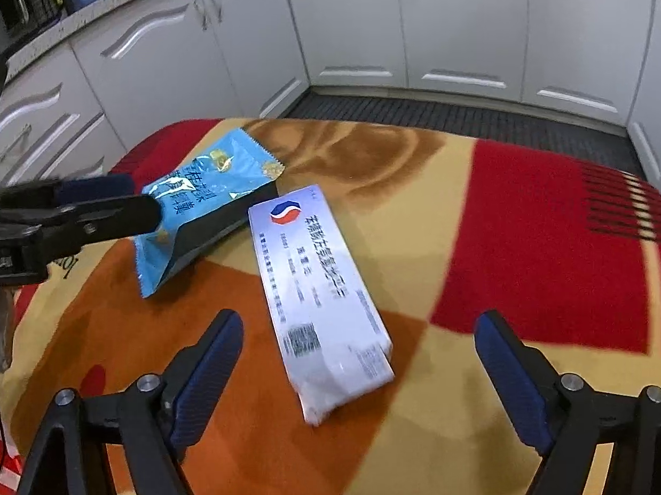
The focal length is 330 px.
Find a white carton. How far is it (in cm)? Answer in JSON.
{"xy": [335, 345], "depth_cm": 12.7}
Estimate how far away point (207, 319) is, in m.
0.167
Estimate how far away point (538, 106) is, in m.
1.065
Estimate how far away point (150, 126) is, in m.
0.715
